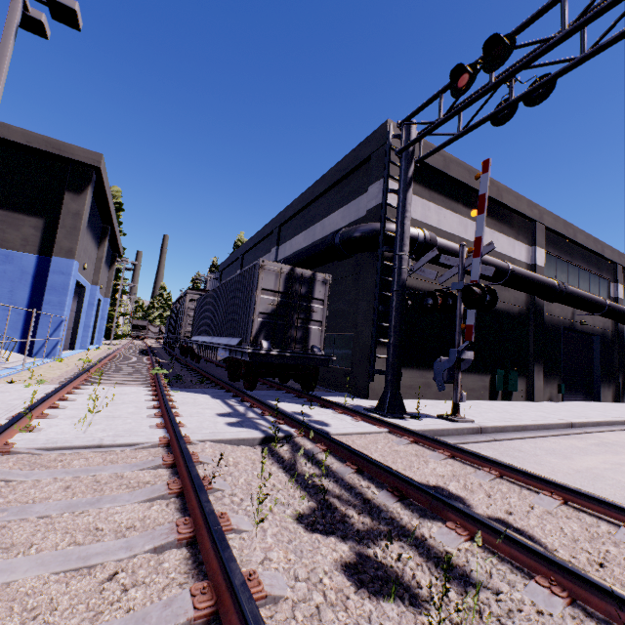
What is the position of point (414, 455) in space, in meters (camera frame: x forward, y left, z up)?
(5.45, -1.78, -2.49)

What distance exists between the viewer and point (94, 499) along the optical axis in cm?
302

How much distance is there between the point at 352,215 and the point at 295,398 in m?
8.68

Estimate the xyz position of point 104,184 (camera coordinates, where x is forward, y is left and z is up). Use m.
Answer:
(18.12, 12.09, 7.45)

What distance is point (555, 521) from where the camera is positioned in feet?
11.8

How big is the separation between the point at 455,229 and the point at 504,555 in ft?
46.1

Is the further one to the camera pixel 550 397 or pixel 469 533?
pixel 550 397

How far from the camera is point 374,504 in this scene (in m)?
3.58

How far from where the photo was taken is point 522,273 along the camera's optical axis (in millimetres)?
14266

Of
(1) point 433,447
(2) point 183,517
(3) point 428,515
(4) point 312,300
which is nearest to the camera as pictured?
(2) point 183,517

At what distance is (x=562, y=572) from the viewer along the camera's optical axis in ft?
8.06

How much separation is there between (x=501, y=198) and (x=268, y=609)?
61.5ft

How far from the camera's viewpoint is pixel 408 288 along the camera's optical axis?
42.0 feet

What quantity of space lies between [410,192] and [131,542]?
32.3ft

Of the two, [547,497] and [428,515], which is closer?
[428,515]

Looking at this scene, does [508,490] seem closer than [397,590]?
No

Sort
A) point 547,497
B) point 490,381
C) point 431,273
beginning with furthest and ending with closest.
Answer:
point 490,381 > point 431,273 > point 547,497

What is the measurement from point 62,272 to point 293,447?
16.6m

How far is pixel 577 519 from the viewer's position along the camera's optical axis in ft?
12.2

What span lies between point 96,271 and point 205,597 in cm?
2850

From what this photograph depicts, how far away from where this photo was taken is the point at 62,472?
11.5 ft

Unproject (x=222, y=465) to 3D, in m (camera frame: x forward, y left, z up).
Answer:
(4.11, 1.19, -2.01)

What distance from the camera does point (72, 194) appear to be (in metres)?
16.0
